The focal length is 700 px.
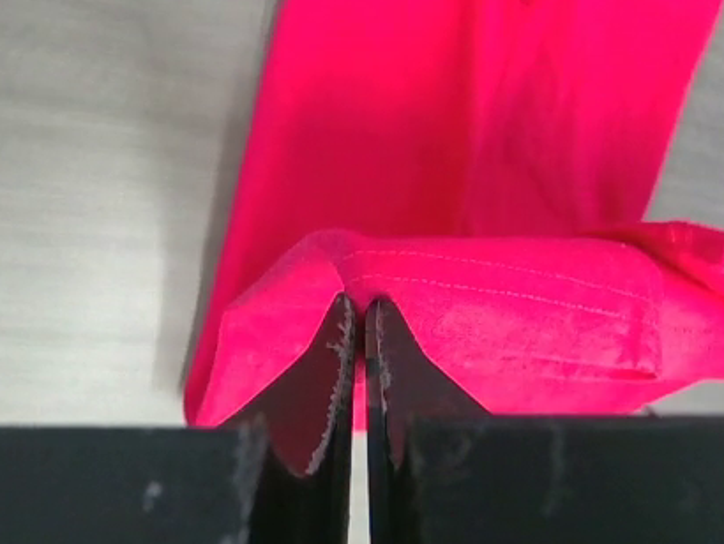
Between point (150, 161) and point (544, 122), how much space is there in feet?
0.549

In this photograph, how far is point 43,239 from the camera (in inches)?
9.84

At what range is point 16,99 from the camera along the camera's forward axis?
0.758 ft

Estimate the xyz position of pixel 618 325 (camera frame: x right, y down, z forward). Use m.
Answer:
(0.070, 0.014, 0.187)

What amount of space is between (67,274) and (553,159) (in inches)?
8.21

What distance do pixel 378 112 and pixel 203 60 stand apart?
71 mm

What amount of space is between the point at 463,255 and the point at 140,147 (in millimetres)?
137

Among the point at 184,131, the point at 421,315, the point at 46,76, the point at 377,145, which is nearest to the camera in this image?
the point at 421,315

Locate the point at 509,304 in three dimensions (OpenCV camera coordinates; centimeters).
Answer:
(3.8, 0.8, 17.7)

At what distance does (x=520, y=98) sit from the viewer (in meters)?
0.295

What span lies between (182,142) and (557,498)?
24.3 cm

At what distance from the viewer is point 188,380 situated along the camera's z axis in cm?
28.7

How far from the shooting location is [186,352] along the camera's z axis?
285 mm

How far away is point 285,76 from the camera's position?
0.257m

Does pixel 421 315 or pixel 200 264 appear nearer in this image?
pixel 421 315

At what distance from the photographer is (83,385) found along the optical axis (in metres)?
0.275

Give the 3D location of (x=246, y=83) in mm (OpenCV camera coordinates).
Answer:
(-43, -70, 256)

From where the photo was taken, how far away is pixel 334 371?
0.101m

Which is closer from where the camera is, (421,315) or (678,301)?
(421,315)

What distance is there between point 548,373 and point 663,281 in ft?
0.154

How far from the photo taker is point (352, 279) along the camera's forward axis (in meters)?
0.165

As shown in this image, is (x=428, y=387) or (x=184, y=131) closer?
(x=428, y=387)

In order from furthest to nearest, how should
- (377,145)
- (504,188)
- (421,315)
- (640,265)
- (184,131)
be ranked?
(504,188) > (377,145) > (184,131) > (640,265) > (421,315)
